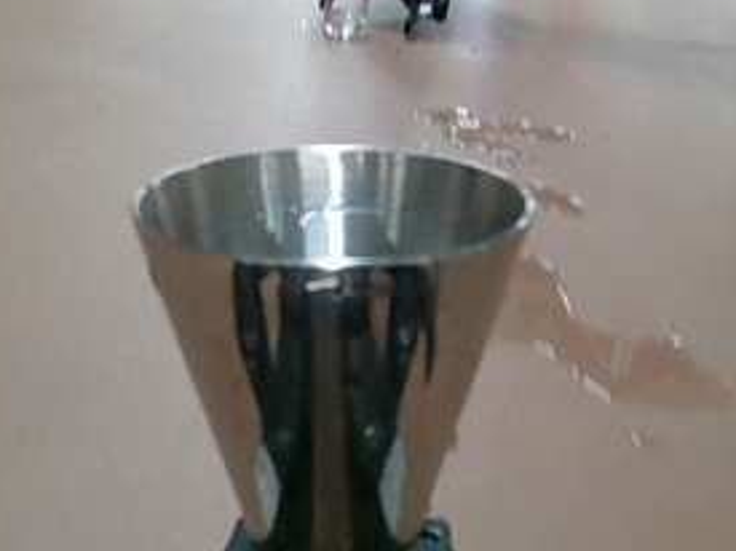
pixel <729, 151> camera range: 81 cm
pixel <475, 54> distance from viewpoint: 102 cm
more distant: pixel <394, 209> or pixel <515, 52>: pixel <515, 52>
